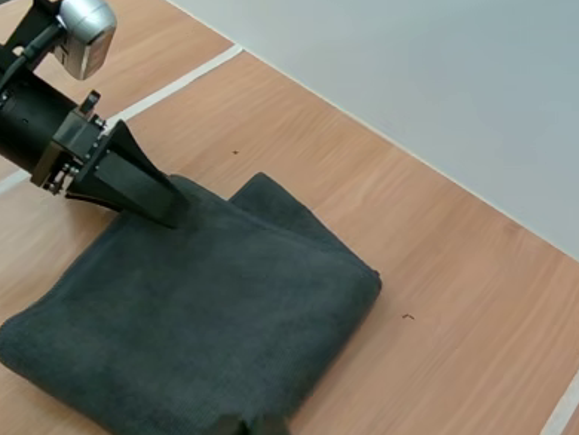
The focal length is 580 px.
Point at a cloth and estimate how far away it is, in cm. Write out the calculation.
Location: (169, 330)
Edges: (99, 422), (299, 204)
Apparent size = sqrt((299 - 99)^2 + (422 - 204)^2) = 296 px
Real size ≈ 21.9 cm
Distance = focal length * real size / apparent size = 580 * 21.9 / 296 = 42.9 cm
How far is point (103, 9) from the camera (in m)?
0.35
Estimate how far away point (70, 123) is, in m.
0.36
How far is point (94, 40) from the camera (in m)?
0.35
